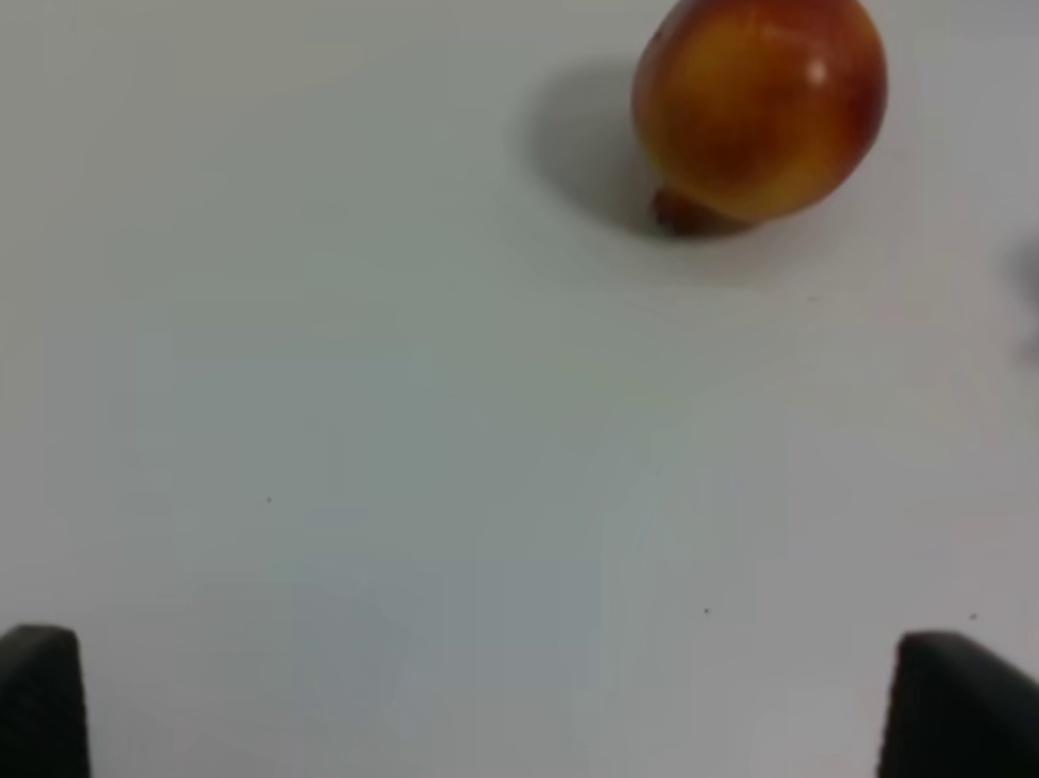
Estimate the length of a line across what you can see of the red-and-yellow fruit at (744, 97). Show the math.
Real size ≈ 7.6 cm
Edge pixels: (631, 122), (886, 66)
Apparent size = √((886 − 631)² + (122 − 66)²) = 261 px
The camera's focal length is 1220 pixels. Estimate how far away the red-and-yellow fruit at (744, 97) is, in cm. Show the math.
Depth = focal length × real size / apparent size = 1220 × 7.6 / 261 = 35.5 cm
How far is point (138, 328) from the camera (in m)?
0.393
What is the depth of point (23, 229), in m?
0.411
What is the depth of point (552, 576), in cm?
35.6
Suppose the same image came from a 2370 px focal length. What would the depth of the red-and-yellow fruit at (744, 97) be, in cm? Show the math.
Depth = focal length × real size / apparent size = 2370 × 7.6 / 261 = 69.0 cm
